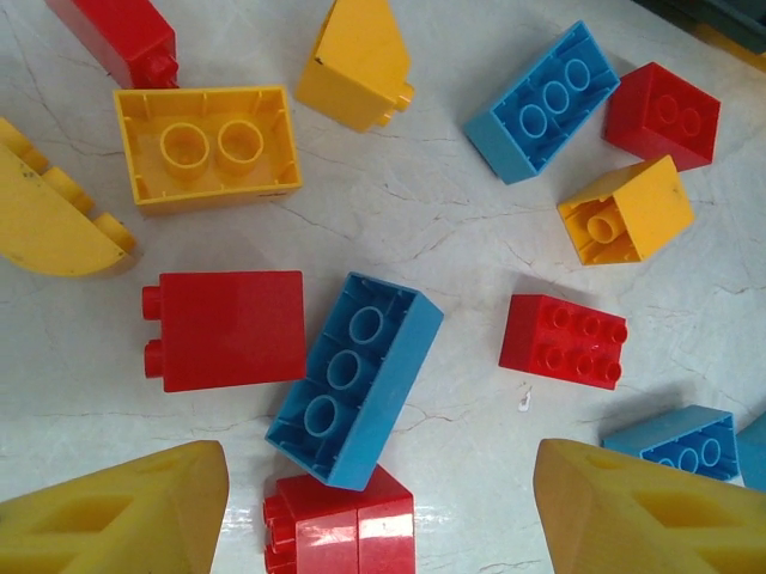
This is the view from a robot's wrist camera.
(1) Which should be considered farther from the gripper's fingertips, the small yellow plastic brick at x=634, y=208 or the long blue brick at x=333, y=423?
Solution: The small yellow plastic brick.
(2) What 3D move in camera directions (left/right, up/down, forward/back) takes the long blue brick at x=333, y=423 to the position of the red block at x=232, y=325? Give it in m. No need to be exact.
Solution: 0.03 meters left; 0.03 meters up; 0.01 meters back.
